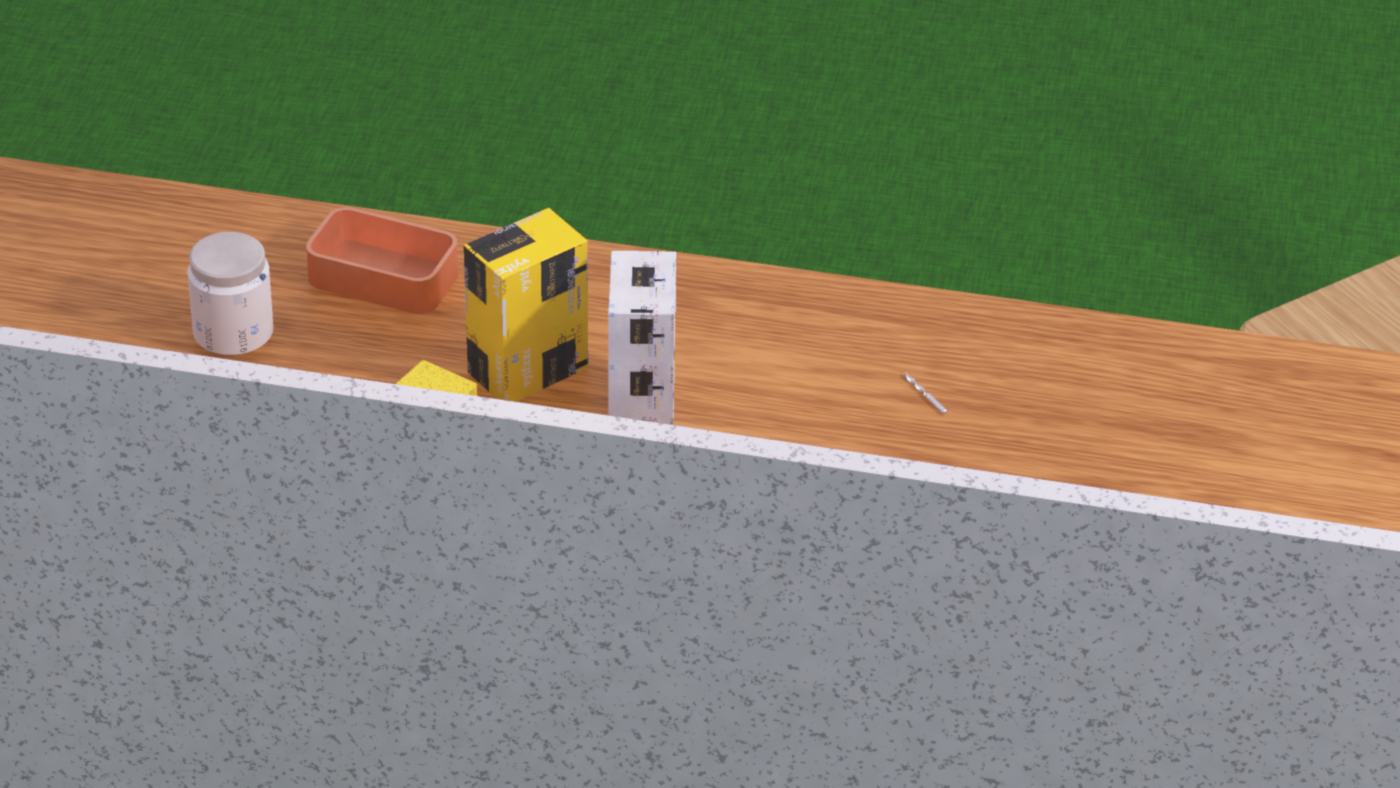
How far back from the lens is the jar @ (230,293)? roughly 3.63 meters
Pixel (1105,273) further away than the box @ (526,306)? yes
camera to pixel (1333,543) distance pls roughly 2.72 meters
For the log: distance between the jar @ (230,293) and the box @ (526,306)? roughly 0.29 meters
